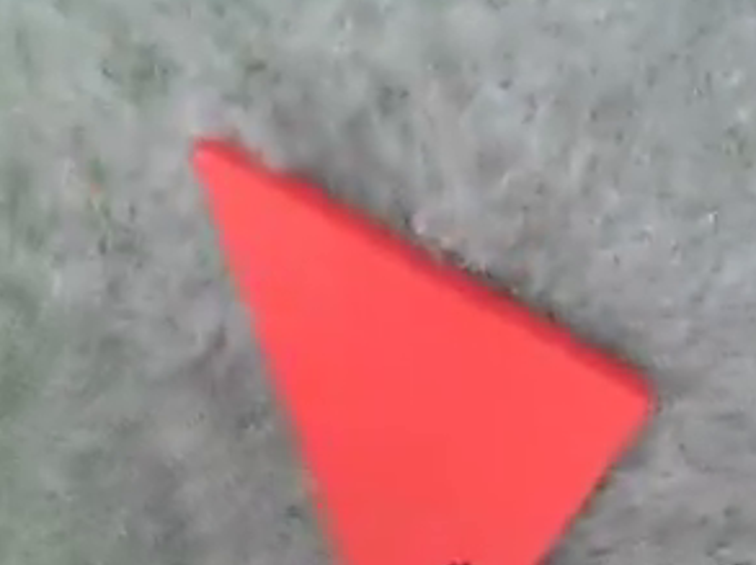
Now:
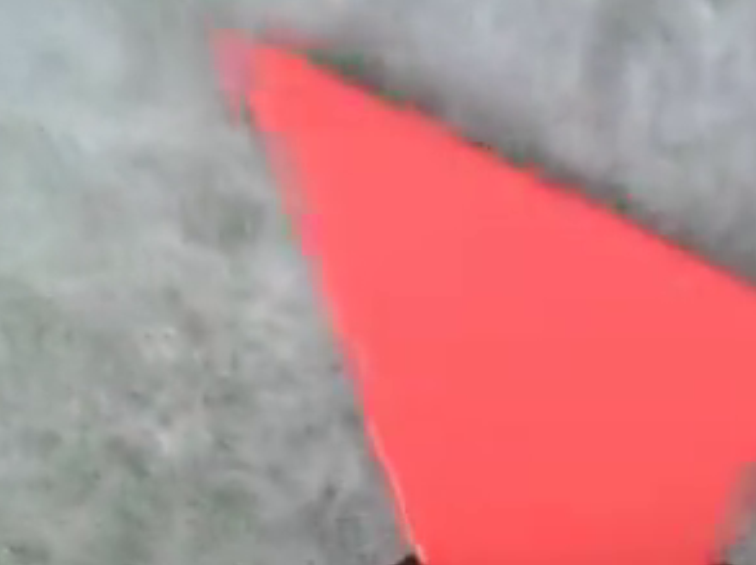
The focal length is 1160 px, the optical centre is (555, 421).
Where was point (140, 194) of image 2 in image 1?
[56, 31]
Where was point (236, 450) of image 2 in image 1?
[128, 293]
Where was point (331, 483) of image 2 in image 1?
[220, 331]
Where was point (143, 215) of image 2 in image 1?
[56, 52]
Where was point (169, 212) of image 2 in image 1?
[82, 51]
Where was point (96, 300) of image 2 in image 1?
[1, 135]
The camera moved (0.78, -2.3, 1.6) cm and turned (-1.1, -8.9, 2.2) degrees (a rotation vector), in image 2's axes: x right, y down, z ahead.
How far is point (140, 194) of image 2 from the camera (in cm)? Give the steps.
In image 1: (56, 31)
Lens distortion: small
Corrected for the turn = (56, 31) rotated by (1.1, 8.9, -2.2) degrees = (241, 43)
Parallax in y = 43 - 194 = -151 px
Pixels from centre = 43 - 421 = -378 px
Depth = (focal length * move down - pixels from centre * move ahead) / parallax = (1160 * (-2.3) - (-378) * 1.6) / (-151) = (-2668 - (-604.8)) / (-151) = -2063.2 / (-151) = 13.7 cm
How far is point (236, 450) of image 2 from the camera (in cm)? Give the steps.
In image 1: (128, 293)
Lens distortion: small
Corrected for the turn = (128, 293) rotated by (1.1, 8.9, -2.2) degrees = (318, 289)
Parallax in y = 289 - 450 = -161 px
Pixels from centre = 289 - 421 = -132 px
Depth = (focal length * move down - pixels from centre * move ahead) / parallax = (1160 * (-2.3) - (-132) * 1.6) / (-161) = (-2668 - (-211.2)) / (-161) = -2456.8 / (-161) = 15.3 cm
